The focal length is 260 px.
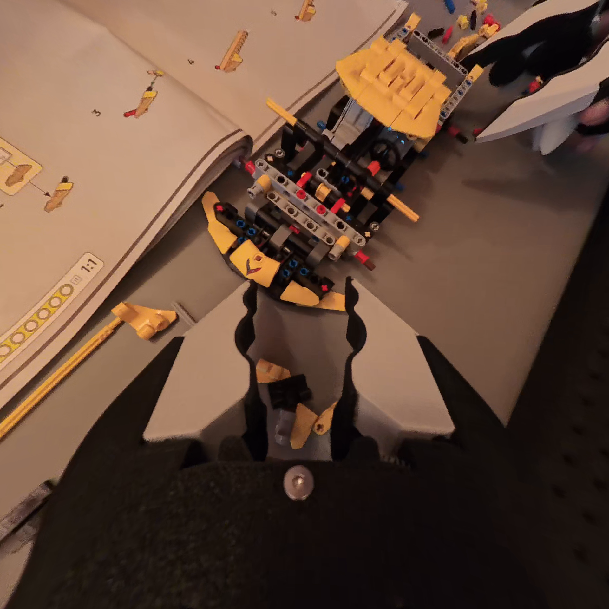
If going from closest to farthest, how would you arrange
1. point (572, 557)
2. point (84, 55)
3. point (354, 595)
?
point (354, 595) → point (572, 557) → point (84, 55)

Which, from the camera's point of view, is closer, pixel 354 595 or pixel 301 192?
pixel 354 595

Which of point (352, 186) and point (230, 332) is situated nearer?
point (230, 332)

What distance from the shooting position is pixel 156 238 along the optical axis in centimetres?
15.8

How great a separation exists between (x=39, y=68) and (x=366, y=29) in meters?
0.278

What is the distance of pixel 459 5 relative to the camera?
11.83 inches

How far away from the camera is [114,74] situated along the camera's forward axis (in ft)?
0.552

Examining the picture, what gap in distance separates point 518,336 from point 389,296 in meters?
0.112

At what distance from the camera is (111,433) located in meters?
0.062

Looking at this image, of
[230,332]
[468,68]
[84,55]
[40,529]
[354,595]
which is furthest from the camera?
[468,68]

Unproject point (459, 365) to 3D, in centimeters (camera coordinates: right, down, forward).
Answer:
(11.3, 4.4, 18.7)

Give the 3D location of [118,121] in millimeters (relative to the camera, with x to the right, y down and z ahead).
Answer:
(-118, -116, 162)

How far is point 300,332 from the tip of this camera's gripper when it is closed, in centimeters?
3.7

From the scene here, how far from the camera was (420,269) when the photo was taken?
0.657 feet

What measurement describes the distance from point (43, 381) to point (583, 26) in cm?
42.1

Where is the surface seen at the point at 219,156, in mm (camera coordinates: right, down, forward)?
(-53, -92, 158)

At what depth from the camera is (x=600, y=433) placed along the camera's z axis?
0.559ft

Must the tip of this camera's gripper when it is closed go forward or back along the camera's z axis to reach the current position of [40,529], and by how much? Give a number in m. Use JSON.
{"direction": "back", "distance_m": 0.035}

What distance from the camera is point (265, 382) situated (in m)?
0.156

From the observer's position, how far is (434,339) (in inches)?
7.39

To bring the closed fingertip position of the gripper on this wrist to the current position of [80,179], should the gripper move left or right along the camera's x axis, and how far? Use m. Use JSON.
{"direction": "left", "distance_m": 0.136}

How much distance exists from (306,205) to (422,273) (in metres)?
0.108

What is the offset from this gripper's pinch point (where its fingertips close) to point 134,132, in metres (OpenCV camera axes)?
(-0.107, -0.094, 0.008)

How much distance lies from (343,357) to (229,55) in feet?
0.843

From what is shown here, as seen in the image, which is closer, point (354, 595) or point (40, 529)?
point (354, 595)

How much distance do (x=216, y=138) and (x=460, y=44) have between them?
229 mm

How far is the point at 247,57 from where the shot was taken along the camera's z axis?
0.697 feet
